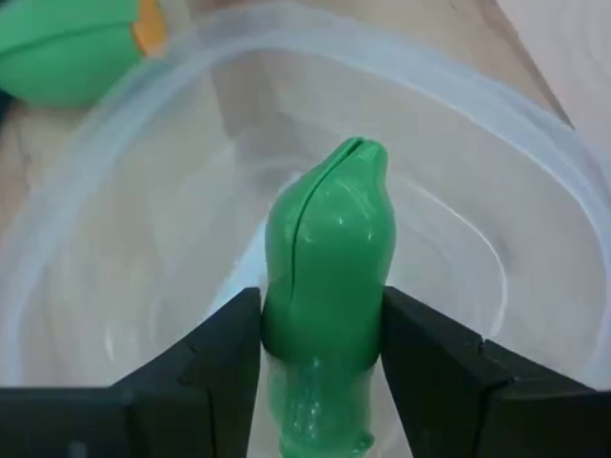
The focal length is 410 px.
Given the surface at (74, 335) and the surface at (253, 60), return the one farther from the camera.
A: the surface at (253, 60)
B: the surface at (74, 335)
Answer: A
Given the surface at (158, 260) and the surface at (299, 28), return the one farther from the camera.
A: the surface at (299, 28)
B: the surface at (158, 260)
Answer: B
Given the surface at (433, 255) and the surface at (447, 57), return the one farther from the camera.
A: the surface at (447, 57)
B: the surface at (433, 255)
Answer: A
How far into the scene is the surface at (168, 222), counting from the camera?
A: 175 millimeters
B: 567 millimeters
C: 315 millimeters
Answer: A
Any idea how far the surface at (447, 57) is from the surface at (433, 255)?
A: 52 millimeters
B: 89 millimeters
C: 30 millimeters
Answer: B
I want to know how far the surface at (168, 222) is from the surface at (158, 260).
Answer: 17 millimeters
